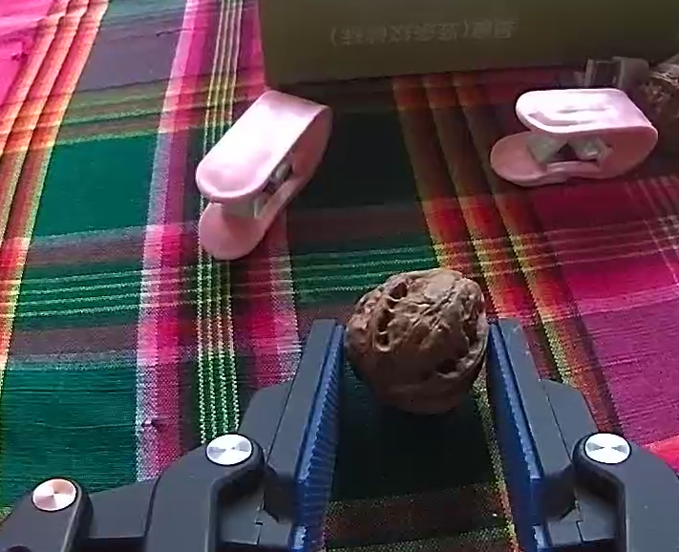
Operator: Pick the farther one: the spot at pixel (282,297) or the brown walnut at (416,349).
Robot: The spot at pixel (282,297)
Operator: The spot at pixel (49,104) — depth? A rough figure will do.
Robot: 18 cm
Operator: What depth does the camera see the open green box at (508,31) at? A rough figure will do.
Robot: 17 cm
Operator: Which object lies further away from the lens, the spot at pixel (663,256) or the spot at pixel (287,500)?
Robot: The spot at pixel (663,256)
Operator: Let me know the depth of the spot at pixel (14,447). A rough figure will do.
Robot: 12 cm
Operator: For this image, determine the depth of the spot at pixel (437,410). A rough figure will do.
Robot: 12 cm
